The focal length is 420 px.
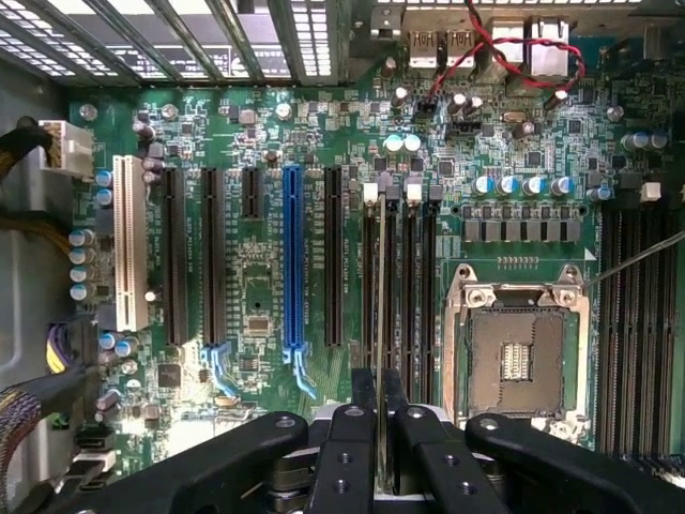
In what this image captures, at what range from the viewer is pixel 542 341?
21.8 centimetres

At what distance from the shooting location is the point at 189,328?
0.22 metres

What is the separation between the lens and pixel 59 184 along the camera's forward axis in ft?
0.69

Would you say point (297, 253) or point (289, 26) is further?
point (297, 253)

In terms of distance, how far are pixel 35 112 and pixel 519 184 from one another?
240 millimetres

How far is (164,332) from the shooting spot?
0.713 feet

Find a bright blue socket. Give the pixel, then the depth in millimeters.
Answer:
[291,263], 208 millimeters

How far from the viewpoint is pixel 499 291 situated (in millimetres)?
217

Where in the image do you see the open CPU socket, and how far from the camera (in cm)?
(520, 353), 21.9 cm

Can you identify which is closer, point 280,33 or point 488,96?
point 280,33

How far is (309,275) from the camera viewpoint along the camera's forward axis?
218mm

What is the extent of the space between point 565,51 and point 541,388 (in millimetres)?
163

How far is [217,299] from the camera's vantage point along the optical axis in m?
0.21

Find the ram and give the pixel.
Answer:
[381,301]

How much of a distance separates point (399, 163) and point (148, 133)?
0.416 feet

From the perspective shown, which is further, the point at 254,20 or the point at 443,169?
the point at 443,169

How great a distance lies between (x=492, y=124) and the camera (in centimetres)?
21.4

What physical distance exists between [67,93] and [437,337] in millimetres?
226

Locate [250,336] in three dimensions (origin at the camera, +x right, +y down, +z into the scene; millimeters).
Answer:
(-47, 39, 219)

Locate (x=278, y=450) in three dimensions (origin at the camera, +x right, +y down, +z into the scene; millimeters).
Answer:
(-14, 42, 94)
